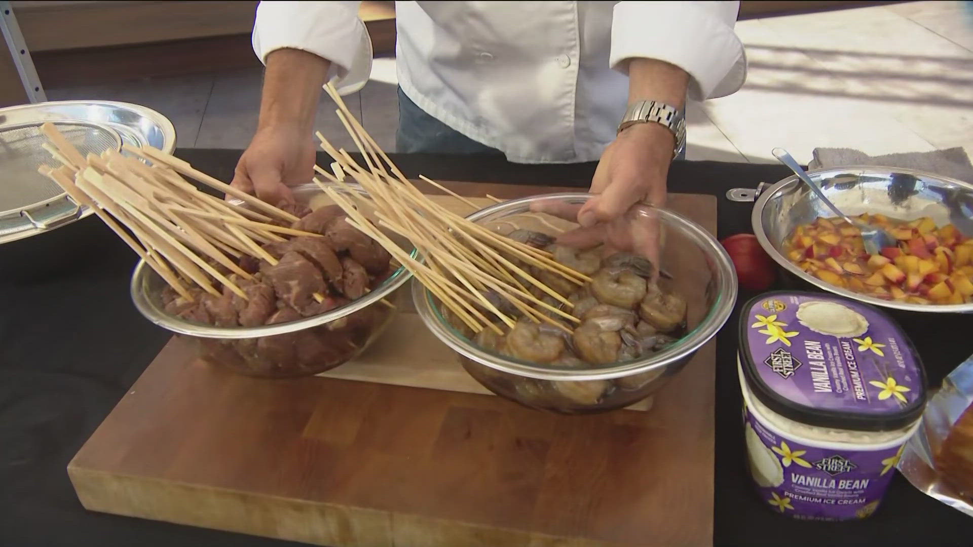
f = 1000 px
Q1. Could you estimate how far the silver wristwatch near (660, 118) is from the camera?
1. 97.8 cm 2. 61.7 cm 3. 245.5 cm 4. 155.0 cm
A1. 1

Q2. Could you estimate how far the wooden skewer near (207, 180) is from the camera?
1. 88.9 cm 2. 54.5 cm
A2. 1

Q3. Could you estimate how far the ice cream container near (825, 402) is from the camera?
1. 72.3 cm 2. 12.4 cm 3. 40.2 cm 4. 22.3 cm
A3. 1

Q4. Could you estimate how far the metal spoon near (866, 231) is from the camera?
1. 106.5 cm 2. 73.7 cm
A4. 1

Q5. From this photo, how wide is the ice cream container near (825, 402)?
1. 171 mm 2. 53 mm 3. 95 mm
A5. 1

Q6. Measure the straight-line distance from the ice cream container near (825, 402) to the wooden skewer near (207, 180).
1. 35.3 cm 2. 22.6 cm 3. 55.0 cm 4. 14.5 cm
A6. 3

